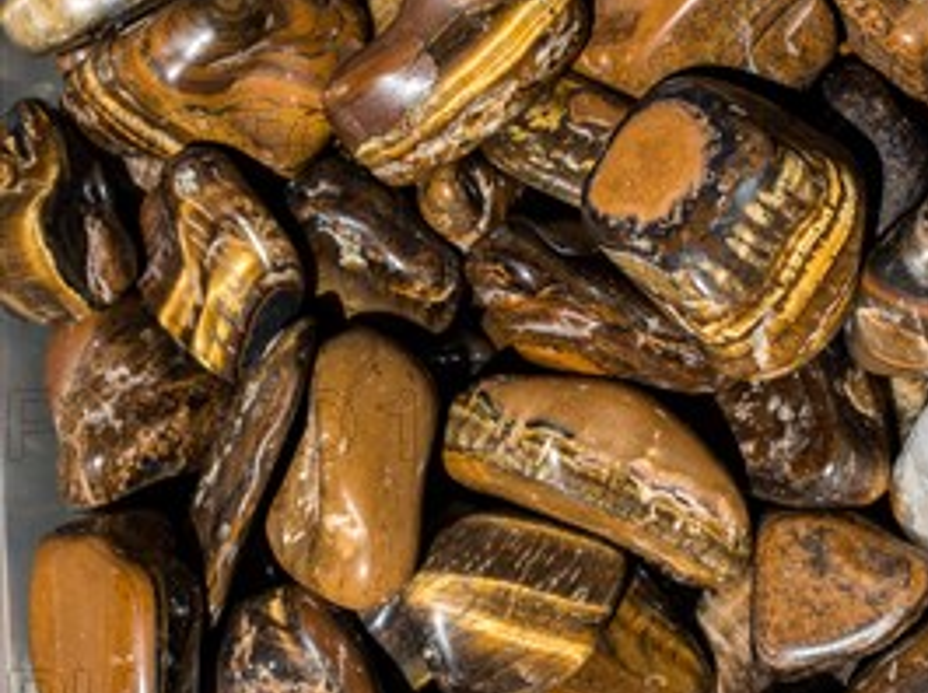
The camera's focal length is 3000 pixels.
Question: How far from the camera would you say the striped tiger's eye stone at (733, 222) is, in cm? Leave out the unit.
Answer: 24.7

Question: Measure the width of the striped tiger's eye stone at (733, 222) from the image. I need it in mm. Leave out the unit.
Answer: 25

